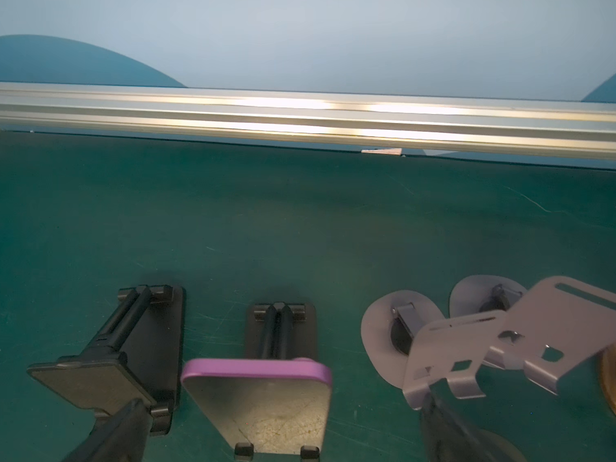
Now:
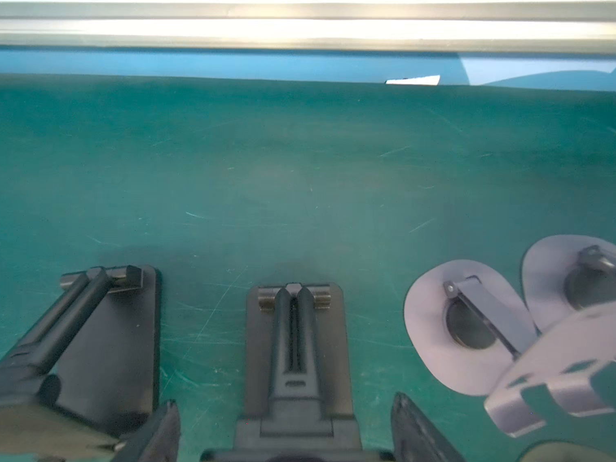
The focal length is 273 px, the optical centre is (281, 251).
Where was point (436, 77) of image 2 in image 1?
[399, 149]
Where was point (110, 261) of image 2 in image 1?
[151, 281]
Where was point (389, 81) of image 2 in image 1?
[363, 150]
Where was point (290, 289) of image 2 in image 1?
[276, 306]
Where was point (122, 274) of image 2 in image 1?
[161, 290]
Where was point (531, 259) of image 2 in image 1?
[457, 292]
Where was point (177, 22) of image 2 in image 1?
[208, 121]
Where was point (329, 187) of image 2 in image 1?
[311, 232]
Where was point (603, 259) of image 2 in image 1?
[504, 294]
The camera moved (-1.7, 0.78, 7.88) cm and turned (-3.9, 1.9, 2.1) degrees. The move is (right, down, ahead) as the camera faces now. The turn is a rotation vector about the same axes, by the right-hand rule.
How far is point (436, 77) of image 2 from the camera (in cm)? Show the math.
Same point in image 1: (399, 149)
Lens distortion: small, but non-square pixels can throw off triangulation
Depth by eye ≈ 24.9 cm
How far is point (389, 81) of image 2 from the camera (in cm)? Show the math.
Same point in image 1: (363, 150)
Lens distortion: small, but non-square pixels can throw off triangulation
Depth by eye ≈ 25.4 cm
